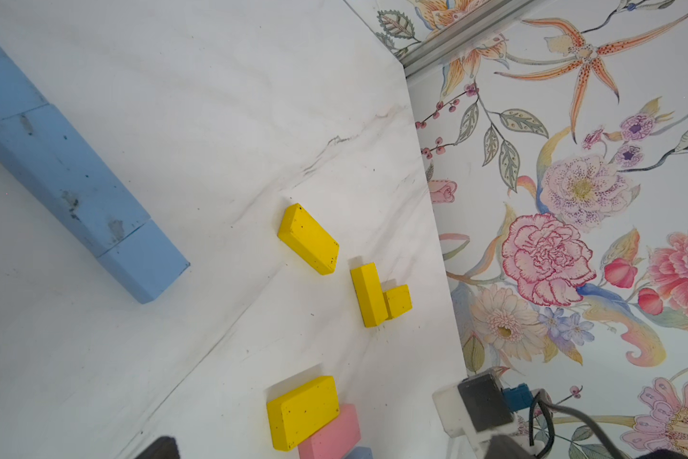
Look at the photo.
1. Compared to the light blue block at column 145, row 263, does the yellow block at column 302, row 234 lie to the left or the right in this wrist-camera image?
Right.
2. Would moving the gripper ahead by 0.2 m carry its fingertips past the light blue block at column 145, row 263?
Yes.
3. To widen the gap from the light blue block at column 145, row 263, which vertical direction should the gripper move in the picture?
Down.
